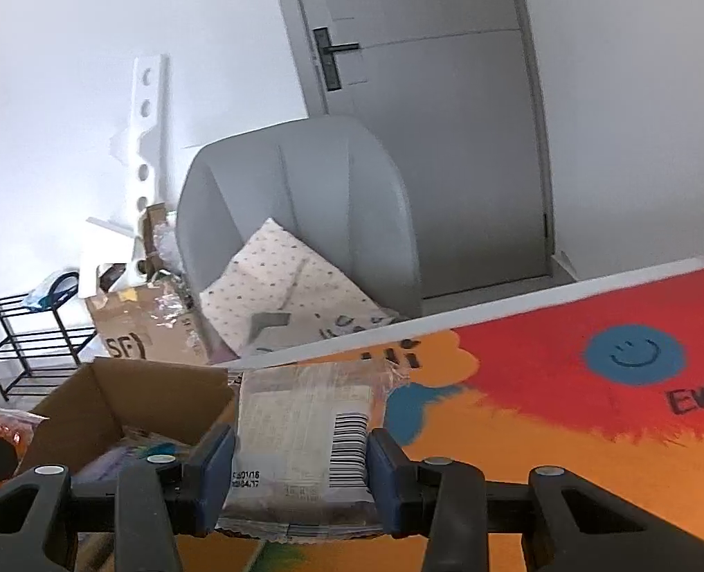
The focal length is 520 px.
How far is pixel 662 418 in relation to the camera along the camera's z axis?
32.0 cm

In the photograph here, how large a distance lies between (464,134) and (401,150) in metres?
0.248

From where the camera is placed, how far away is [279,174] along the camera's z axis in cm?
105.1

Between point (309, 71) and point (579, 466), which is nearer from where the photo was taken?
point (579, 466)

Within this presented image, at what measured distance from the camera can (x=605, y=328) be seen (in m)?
0.438

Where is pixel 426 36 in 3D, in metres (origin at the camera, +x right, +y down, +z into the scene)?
(0.277, -0.885, 1.678)

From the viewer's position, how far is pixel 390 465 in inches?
4.20

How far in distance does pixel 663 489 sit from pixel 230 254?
0.902 m

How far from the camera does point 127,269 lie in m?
1.770

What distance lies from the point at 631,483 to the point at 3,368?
2541 mm

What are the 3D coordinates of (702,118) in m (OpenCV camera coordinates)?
(0.769, -0.369, 0.894)

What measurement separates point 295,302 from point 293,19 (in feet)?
3.794

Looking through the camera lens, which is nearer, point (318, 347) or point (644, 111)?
point (318, 347)

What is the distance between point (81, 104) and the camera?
1.660 m

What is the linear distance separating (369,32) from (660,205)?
1.113 m

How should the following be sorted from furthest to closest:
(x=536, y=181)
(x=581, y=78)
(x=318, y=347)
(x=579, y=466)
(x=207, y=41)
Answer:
1. (x=536, y=181)
2. (x=207, y=41)
3. (x=581, y=78)
4. (x=318, y=347)
5. (x=579, y=466)

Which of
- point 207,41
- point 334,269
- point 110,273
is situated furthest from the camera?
point 110,273

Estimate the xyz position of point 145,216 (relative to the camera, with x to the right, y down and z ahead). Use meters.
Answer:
(-0.694, -0.242, 1.643)

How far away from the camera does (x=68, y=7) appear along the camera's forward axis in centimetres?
150.4

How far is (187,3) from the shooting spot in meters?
1.564

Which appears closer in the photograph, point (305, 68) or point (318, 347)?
point (318, 347)

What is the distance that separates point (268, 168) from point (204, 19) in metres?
0.949

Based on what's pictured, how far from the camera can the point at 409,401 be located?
40.6 centimetres
